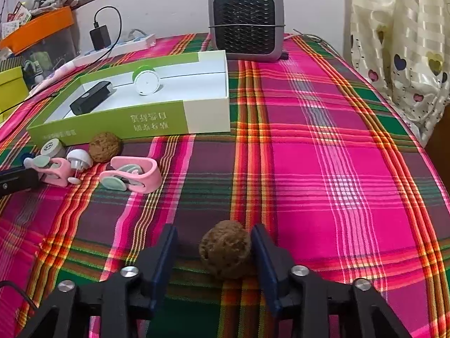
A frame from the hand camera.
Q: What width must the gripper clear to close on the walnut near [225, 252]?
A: 0.027 metres
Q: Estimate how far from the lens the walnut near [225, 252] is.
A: 0.101 metres
